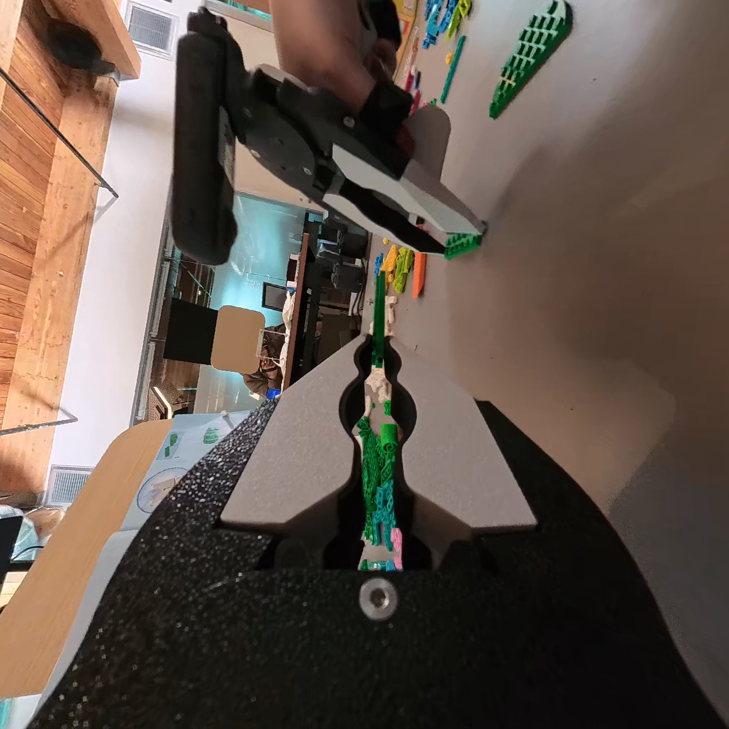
Of the two, the spot at (x=716, y=380) and the thin green plate @ (x=380, y=309), the farther is the thin green plate @ (x=380, y=309).
From the look of it, the spot at (x=337, y=45) is 17.6 centimeters from the camera.
The spot at (x=406, y=146) lies at roughly 19.3 centimeters from the camera.
Comparing the spot at (x=667, y=285) with the spot at (x=128, y=364), the nearer to the camera is the spot at (x=667, y=285).
